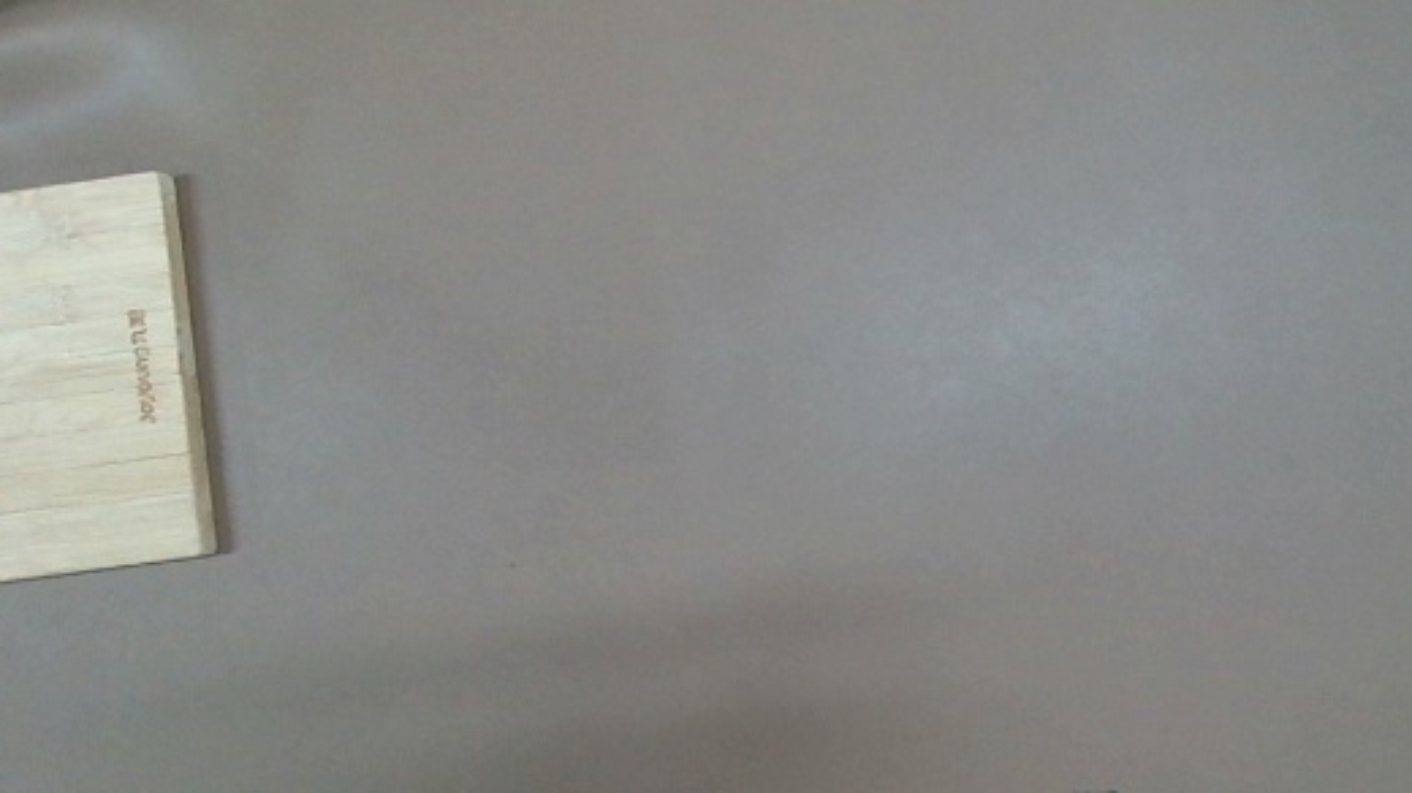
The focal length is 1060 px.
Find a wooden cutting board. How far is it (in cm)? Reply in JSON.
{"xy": [85, 471], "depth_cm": 64.1}
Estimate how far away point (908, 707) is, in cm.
62.7
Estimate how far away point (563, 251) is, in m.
0.64
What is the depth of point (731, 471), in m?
0.64
